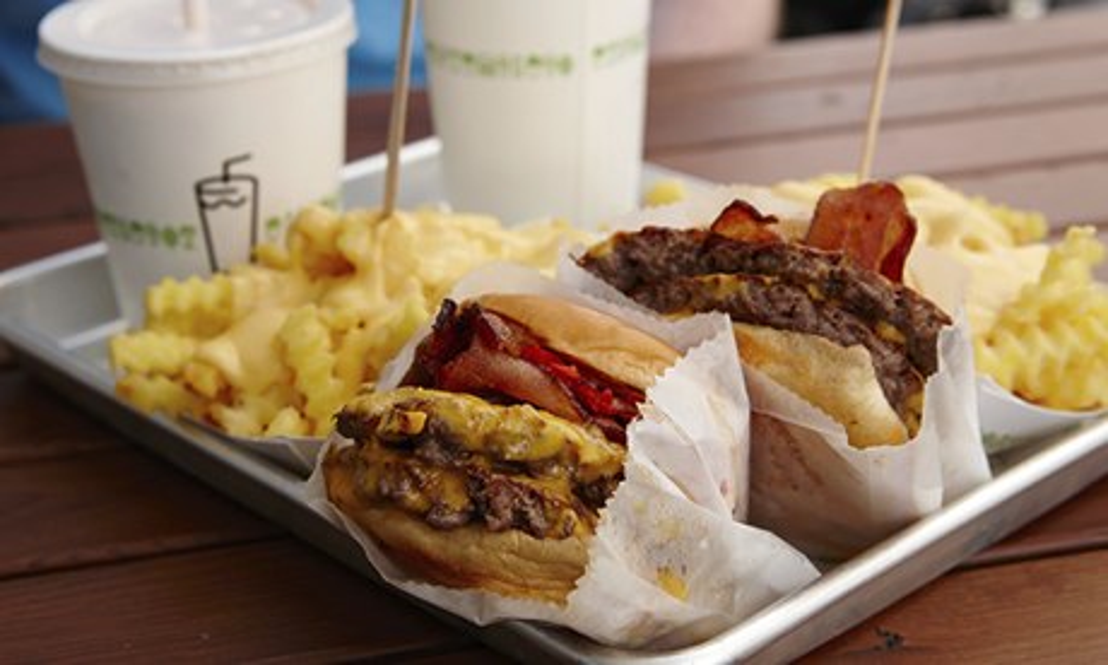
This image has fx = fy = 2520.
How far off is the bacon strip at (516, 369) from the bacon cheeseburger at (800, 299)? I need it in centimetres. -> roughly 9.3 centimetres
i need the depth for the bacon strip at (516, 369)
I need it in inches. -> roughly 28.3 inches
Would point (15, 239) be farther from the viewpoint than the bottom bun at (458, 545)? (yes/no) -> yes
